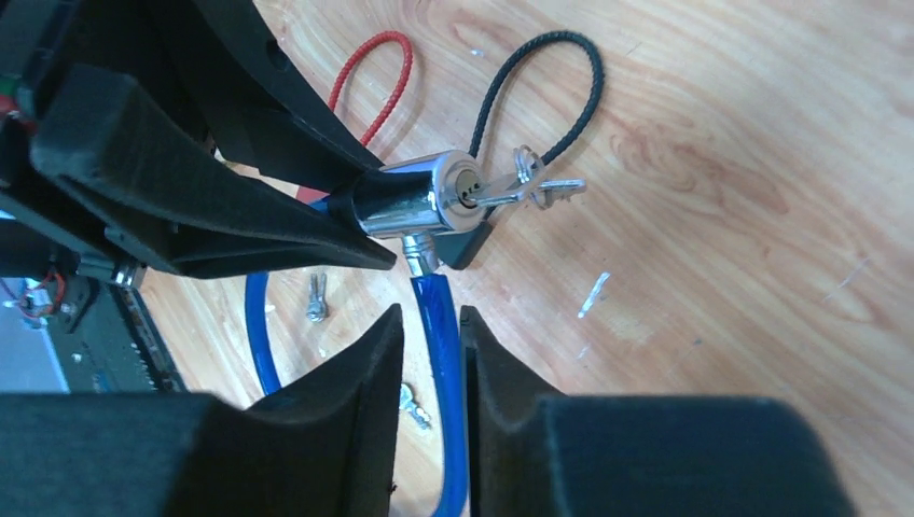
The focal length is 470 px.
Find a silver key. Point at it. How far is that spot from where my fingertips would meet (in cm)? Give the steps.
Where the fingertips would meet: at (434, 317), depth: about 14.9 cm
Silver key: at (318, 280), depth: about 32.5 cm
Ahead = object depth - fingertip depth = 32.5 - 14.9 = 17.6 cm
Right of the fingertips: about -8.8 cm
Down from the fingertips: about -0.2 cm
Total distance = sqrt(ahead^2 + right^2 + down^2) = sqrt(17.6^2 + (-8.8)^2 + (-0.2)^2) = 19.7 cm
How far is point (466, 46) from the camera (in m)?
0.278
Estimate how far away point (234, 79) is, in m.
0.132
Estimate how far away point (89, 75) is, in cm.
8.9
